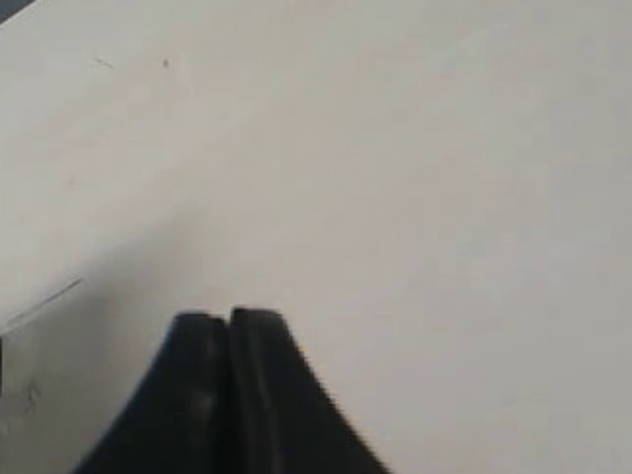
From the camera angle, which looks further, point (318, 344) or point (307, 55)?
point (307, 55)

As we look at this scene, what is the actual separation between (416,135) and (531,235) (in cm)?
7.1

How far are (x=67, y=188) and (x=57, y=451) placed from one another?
5.78 inches

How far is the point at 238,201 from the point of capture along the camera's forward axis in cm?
39.6

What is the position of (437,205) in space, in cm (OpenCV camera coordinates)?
(4.2, -1.1, 34.2)

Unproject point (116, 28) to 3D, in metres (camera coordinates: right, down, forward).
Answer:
(-0.116, -0.120, 0.541)

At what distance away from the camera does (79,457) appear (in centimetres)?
35.7

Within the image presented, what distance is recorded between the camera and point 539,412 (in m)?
0.28

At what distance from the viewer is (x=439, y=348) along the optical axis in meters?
0.31

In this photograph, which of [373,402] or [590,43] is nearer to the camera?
[373,402]

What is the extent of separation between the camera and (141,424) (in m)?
0.09

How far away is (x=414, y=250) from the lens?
0.34 meters

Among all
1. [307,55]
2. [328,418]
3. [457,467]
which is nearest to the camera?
[328,418]

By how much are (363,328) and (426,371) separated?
3.0 cm

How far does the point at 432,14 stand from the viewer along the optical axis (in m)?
0.41

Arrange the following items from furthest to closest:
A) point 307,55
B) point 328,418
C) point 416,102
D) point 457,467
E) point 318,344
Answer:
point 307,55
point 416,102
point 318,344
point 457,467
point 328,418

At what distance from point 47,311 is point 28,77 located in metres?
0.20

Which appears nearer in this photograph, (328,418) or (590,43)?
(328,418)

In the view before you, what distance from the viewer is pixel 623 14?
0.35 m

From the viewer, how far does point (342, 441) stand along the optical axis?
8.9 centimetres

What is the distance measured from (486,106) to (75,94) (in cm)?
25.5

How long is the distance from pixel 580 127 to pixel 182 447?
10.67 inches

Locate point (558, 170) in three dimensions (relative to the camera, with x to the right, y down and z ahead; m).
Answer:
(0.080, -0.022, 0.326)
